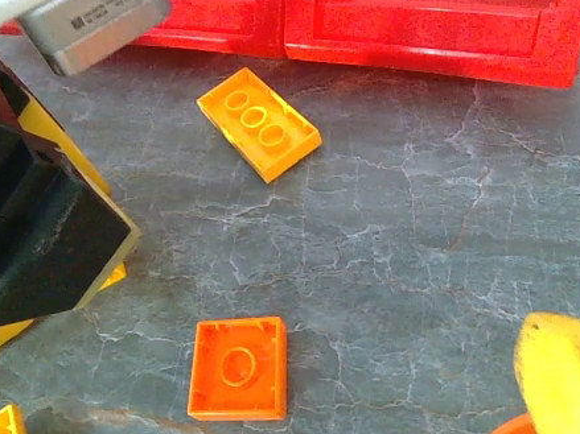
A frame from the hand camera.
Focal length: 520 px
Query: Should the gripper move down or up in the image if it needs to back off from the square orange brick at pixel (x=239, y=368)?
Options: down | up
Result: up
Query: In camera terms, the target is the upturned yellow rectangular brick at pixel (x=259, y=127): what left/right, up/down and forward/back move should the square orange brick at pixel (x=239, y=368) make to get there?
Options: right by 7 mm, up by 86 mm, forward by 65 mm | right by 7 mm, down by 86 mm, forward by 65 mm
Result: right by 7 mm, up by 86 mm, forward by 65 mm
